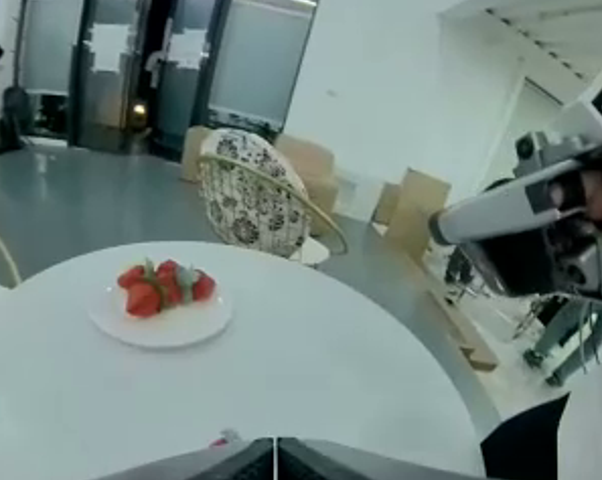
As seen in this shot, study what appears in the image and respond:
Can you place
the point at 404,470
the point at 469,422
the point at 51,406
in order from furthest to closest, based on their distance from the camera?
the point at 469,422 → the point at 51,406 → the point at 404,470

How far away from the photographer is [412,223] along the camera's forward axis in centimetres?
353.1

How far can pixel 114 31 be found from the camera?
2.825 m

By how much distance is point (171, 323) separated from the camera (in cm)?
26.8

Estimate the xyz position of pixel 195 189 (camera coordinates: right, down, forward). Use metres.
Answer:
(-1.049, -0.530, 2.999)

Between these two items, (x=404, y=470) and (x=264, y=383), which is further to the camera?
(x=264, y=383)

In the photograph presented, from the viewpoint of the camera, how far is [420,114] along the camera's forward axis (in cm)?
326.9

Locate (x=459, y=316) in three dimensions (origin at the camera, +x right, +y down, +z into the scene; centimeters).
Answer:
(131.0, 59.9, 235.2)

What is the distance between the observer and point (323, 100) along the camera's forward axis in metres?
3.127

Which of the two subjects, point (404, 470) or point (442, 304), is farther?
point (442, 304)

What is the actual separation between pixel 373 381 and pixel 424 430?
2.70 inches

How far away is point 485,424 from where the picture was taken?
1432 mm

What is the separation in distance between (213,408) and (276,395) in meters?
0.056

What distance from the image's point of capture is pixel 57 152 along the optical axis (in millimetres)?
2957

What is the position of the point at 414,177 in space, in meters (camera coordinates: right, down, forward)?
(1.272, -0.722, 3.418)

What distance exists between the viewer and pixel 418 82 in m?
3.126

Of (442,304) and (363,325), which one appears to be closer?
(363,325)

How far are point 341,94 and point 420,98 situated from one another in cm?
87.0

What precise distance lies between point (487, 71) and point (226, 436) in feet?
13.893

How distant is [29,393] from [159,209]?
7.960 feet

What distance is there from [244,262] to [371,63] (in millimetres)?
3277

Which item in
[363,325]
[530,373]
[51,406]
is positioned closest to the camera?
[51,406]

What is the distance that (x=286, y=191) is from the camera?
72.6cm
